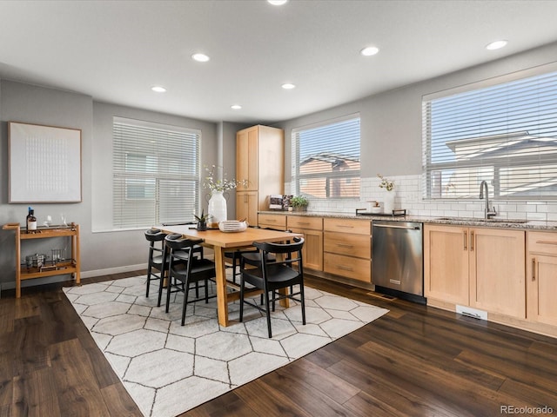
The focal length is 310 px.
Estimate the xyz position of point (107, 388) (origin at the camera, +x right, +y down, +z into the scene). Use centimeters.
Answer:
(-104, 110, 189)

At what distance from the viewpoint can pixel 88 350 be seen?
2373mm

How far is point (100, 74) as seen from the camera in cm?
365

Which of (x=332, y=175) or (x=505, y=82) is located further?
(x=332, y=175)

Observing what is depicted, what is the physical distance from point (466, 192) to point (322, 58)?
87.5 inches

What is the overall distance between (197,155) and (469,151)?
14.4 feet

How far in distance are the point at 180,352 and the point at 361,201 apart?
10.7 ft

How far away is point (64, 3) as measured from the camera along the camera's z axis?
2338 mm

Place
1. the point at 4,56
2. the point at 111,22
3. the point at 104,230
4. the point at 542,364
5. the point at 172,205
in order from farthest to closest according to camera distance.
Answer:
the point at 172,205, the point at 104,230, the point at 4,56, the point at 111,22, the point at 542,364

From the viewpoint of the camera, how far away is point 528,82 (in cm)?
312

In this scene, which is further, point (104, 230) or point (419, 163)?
point (104, 230)

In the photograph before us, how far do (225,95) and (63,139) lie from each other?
2.27 m

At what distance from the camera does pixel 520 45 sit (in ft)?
9.72

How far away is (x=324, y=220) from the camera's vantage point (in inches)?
172

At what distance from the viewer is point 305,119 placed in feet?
18.0

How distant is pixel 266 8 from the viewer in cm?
239

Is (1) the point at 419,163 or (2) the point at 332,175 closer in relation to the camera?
(1) the point at 419,163

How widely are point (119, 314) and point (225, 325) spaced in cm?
116

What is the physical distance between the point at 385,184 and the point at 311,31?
7.43 feet

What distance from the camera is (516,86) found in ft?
10.5

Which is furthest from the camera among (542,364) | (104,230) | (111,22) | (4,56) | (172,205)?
(172,205)

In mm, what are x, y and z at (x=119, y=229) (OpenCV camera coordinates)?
(-2472, 332, 4848)

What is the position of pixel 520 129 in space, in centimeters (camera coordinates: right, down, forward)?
(247, -81, 319)
